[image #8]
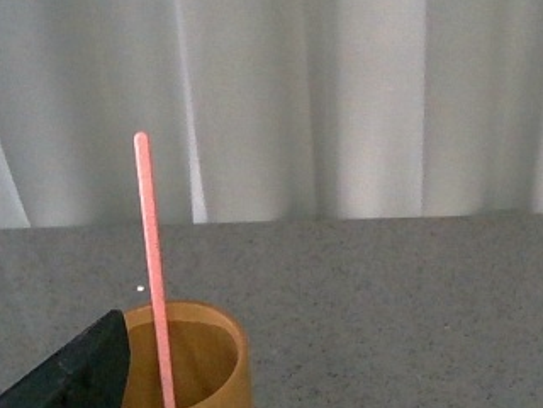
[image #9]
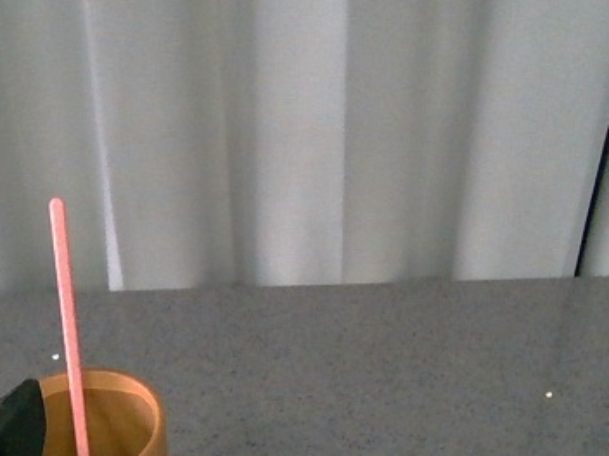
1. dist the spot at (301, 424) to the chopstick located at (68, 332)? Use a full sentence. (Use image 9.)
In the real scene, the spot at (301, 424) and the chopstick located at (68, 332) are separated by 8.6 inches, point to point.
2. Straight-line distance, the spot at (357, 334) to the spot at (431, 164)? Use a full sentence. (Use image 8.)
The actual distance between the spot at (357, 334) and the spot at (431, 164) is close to 7.4 inches.
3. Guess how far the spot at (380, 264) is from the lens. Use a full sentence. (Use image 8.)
The camera sees the spot at (380, 264) at a depth of 23.4 inches.
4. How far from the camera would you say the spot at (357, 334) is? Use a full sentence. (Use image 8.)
The spot at (357, 334) has a depth from the camera of 20.4 inches.
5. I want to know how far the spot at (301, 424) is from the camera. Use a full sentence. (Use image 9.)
The spot at (301, 424) appears at a camera distance of 19.7 inches.
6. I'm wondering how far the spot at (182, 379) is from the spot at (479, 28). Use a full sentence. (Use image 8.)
The spot at (479, 28) and the spot at (182, 379) sit about 14.7 inches from each other.
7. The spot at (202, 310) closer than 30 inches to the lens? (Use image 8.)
yep
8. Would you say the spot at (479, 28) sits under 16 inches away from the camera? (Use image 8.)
nope
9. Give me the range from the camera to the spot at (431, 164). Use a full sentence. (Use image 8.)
Relative to the camera, the spot at (431, 164) sits at a depth of 24.4 inches.
